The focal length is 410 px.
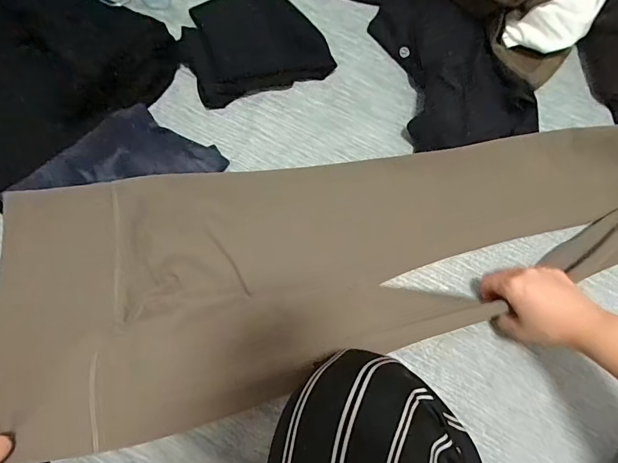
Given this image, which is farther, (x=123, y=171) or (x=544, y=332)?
(x=123, y=171)

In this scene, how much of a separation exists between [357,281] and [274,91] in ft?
0.95

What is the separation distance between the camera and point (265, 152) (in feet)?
1.83

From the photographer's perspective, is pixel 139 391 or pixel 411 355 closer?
pixel 139 391

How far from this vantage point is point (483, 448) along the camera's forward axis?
0.44 meters

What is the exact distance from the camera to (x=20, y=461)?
357mm

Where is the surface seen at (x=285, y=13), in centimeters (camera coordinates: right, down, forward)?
(-3.1, -30.1, 60.3)

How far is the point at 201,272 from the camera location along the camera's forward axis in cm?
49.6

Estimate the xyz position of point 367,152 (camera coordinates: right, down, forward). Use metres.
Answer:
(0.078, -0.103, 0.555)

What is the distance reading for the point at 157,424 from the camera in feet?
1.30

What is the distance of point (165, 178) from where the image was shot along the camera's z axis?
19.81 inches

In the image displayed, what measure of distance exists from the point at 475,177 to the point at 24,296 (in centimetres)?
54.2

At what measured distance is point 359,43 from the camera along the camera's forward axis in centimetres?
61.3

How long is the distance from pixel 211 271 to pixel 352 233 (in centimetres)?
17.9

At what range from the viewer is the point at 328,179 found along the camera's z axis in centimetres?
52.0

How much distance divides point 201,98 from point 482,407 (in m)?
0.53

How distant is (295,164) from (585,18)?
428mm

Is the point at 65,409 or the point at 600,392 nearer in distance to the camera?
the point at 65,409

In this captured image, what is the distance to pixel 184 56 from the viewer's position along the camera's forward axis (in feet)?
1.95

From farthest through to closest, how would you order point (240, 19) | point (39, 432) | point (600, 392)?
point (240, 19)
point (600, 392)
point (39, 432)

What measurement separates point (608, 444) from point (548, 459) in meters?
0.07

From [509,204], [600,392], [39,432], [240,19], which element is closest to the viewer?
[39,432]

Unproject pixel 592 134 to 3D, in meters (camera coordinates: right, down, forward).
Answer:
(0.359, -0.122, 0.516)
